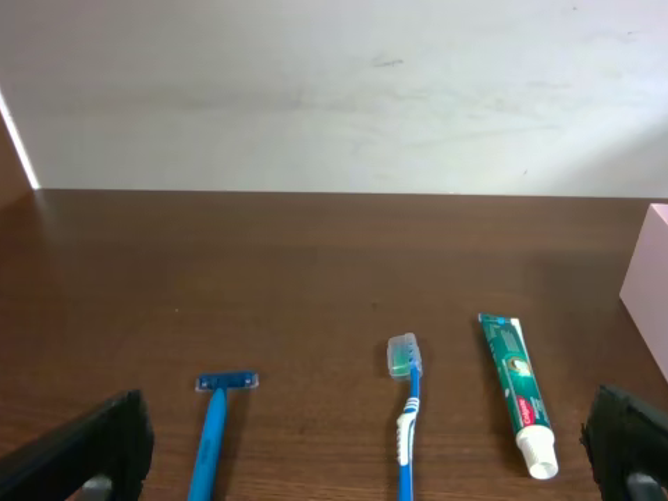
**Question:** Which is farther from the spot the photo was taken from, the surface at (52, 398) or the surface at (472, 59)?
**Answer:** surface at (472, 59)

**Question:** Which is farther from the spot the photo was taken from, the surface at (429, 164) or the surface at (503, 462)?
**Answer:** surface at (429, 164)

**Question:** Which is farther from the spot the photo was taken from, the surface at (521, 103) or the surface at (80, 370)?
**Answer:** surface at (521, 103)

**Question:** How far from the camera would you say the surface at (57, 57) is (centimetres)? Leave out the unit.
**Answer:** 61.3

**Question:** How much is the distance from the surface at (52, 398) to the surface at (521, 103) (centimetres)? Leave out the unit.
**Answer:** 55.6

